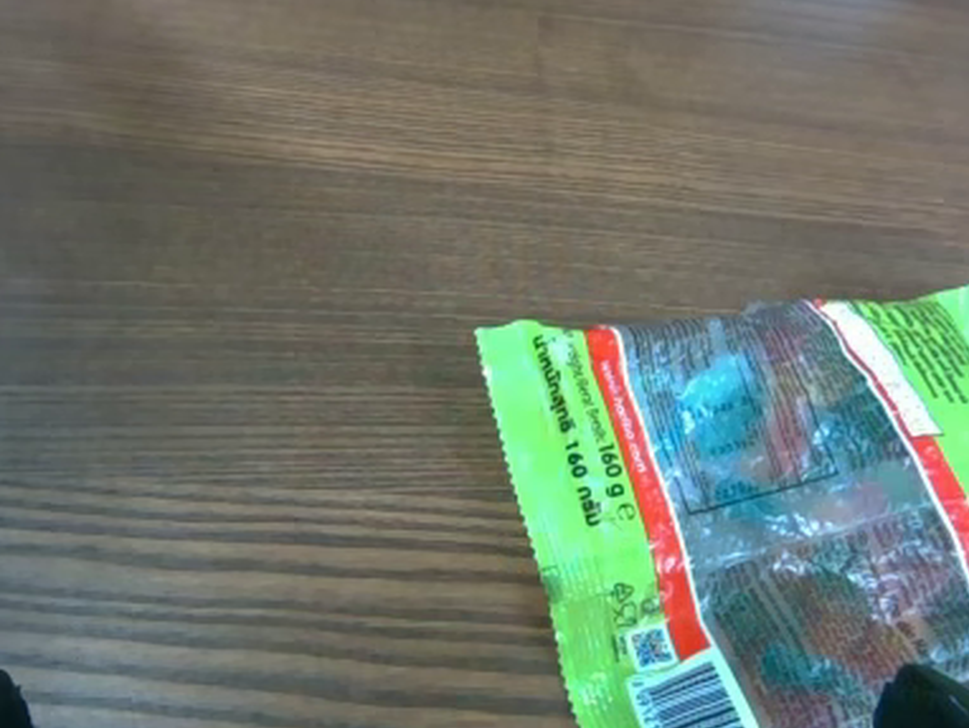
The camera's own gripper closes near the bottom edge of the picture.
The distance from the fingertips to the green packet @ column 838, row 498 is 6.0 inches.
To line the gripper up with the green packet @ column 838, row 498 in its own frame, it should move 3.8 inches to the right and 1.5 inches down.
